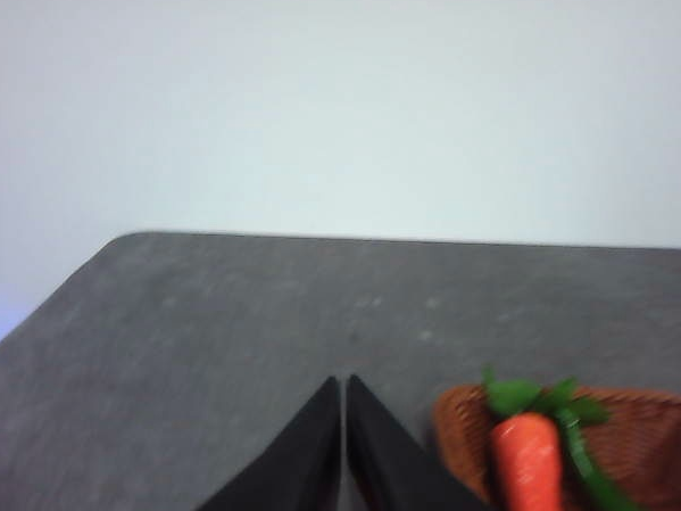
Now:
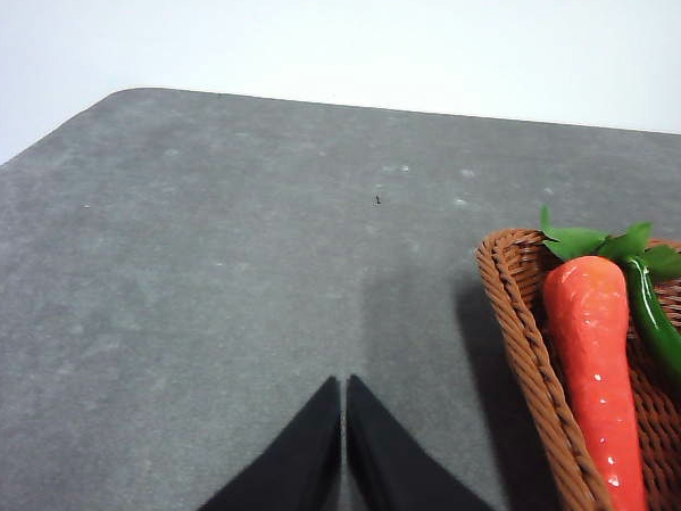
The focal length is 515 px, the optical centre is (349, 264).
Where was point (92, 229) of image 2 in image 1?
[102, 391]
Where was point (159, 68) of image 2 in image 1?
[155, 215]
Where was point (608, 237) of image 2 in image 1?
[542, 390]
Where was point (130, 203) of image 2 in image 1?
[134, 359]
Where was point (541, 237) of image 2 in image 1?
[487, 391]
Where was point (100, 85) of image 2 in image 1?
[101, 231]
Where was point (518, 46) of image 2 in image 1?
[470, 183]
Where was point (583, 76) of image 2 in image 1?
[529, 205]
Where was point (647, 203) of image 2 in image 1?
[590, 325]
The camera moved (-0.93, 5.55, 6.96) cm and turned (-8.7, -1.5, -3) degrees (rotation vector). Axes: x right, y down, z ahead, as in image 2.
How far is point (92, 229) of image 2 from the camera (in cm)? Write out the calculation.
Match in image 1: (102, 391)
Lens distortion: small
Without the rotation = (102, 391) rotated by (8.7, 1.5, 3) degrees = (120, 297)
Parallax in y = 297 - 229 = 68 px
Pixels from centre = 297 - 264 = 33 px
Depth = (focal length · move down - pixels from centre · move ahead) / parallax = (515 · 5.55 - 33 · 6.96) / 68 = (2858.25 - 229.68) / 68 = 2628.57 / 68 = 38.7 cm
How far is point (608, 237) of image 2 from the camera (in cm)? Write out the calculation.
Match in image 1: (542, 390)
Lens distortion: small
Without the rotation = (542, 390) rotated by (8.7, 1.5, 3) degrees = (547, 320)
Parallax in y = 320 - 237 = 83 px
Pixels from centre = 320 - 264 = 56 px
Depth = (focal length · move down - pixels from centre · move ahead) / parallax = (515 · 5.55 - 56 · 6.96) / 83 = (2858.25 - 389.76) / 83 = 2468.49 / 83 = 29.7 cm
